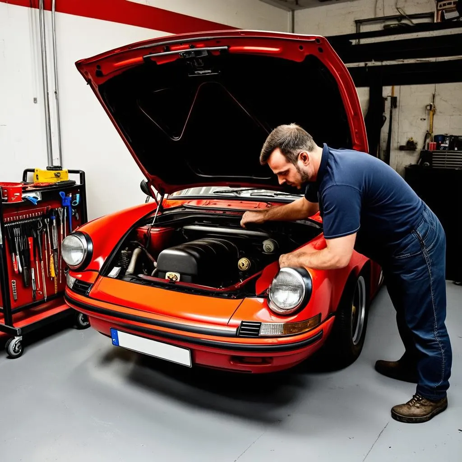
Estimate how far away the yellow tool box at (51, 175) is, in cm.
315.6
